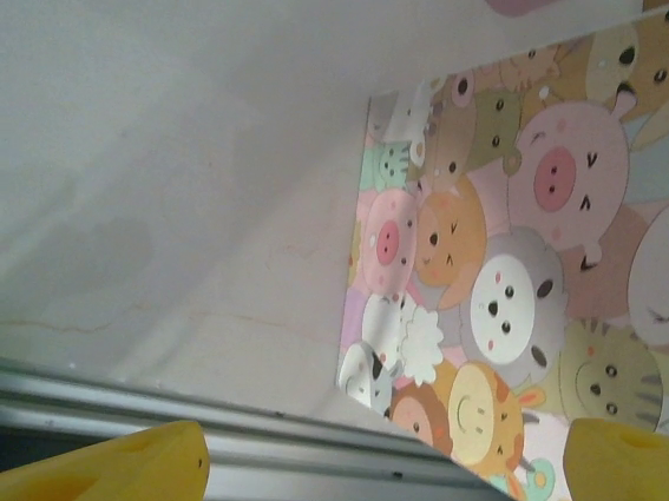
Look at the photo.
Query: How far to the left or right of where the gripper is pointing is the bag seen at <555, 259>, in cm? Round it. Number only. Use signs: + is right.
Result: 7
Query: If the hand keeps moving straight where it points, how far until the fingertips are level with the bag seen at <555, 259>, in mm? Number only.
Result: 106
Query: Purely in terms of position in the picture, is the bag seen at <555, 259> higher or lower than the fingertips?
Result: higher
